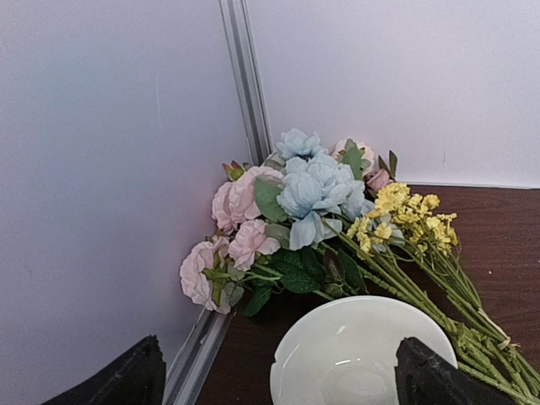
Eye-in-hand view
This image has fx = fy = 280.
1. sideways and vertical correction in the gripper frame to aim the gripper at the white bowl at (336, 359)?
Right: 4.2 cm and down: 8.9 cm
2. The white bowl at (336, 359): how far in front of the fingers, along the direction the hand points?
6.3 cm
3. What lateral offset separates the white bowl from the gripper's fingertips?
Right: 4.2 cm
